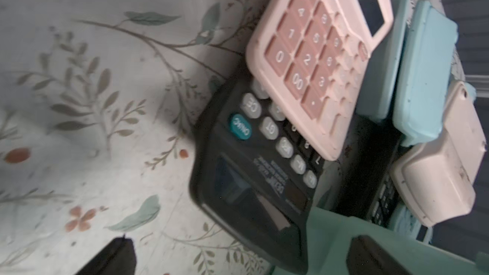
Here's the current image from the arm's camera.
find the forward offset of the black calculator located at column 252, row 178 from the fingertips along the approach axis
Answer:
Approximately 5.3 centimeters.
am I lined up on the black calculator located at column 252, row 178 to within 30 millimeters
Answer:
yes
